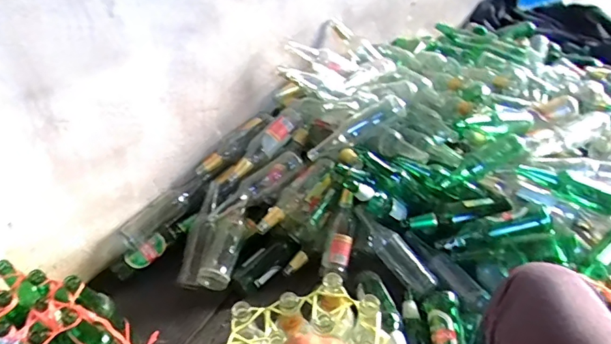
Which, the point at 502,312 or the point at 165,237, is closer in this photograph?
the point at 502,312

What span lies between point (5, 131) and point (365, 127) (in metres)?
0.804

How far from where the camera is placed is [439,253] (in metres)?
1.143

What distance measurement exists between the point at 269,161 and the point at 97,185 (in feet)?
1.407

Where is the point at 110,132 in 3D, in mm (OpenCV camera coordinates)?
(-414, -83, 1006)

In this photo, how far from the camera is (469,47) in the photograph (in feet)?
5.785

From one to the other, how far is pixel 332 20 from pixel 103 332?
3.302ft

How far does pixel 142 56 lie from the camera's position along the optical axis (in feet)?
3.225

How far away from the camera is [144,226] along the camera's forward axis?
1.139 m

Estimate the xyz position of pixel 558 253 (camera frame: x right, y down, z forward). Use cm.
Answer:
(55.4, 17.9, 103.8)

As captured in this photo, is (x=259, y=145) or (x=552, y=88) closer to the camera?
(x=259, y=145)

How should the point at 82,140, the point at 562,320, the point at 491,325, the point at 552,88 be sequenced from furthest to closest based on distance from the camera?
1. the point at 552,88
2. the point at 82,140
3. the point at 491,325
4. the point at 562,320

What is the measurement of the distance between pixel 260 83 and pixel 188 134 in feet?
0.819

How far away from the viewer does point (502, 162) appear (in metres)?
1.267

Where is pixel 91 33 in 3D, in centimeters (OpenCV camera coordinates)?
(-39.7, -25.8, 88.0)

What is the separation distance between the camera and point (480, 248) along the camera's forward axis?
108.6 cm

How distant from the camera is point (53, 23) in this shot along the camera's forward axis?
80.7 centimetres

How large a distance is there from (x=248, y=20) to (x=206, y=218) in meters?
0.491

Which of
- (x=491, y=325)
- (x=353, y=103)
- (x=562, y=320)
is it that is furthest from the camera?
(x=353, y=103)

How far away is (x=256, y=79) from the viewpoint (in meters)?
1.268

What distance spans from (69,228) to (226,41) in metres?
0.549

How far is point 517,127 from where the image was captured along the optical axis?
1284 millimetres
